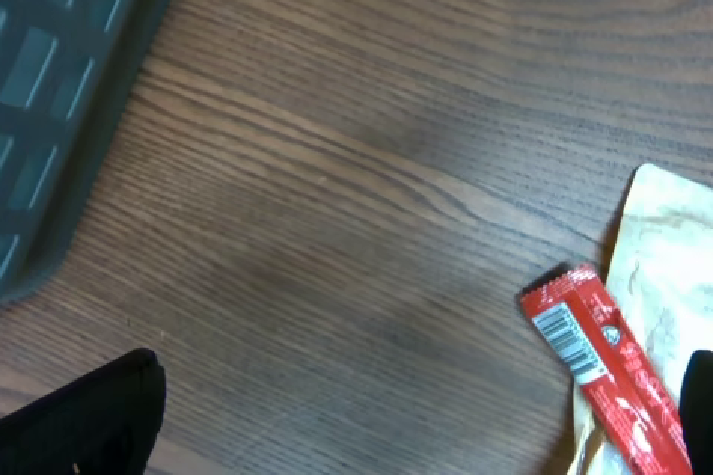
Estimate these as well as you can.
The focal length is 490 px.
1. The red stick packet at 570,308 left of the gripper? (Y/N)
N
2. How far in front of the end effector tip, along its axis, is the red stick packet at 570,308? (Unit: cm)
9.5
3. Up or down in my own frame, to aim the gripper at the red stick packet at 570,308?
down
